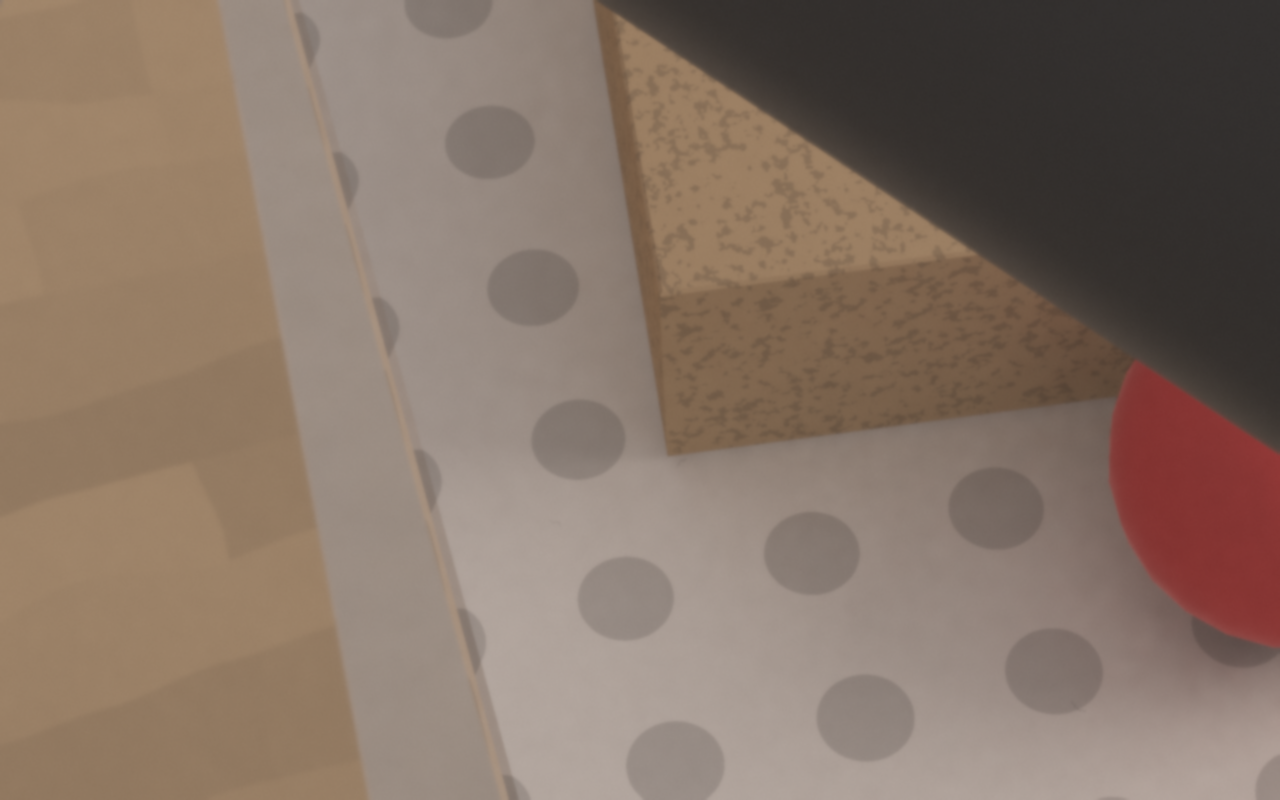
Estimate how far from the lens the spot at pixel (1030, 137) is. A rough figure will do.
approx. 14 inches
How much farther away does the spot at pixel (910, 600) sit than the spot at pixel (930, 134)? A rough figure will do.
approx. 23 inches
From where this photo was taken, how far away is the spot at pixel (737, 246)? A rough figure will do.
approx. 36 inches
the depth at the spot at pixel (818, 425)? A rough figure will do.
approx. 38 inches
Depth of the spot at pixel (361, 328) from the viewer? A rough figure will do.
approx. 54 inches
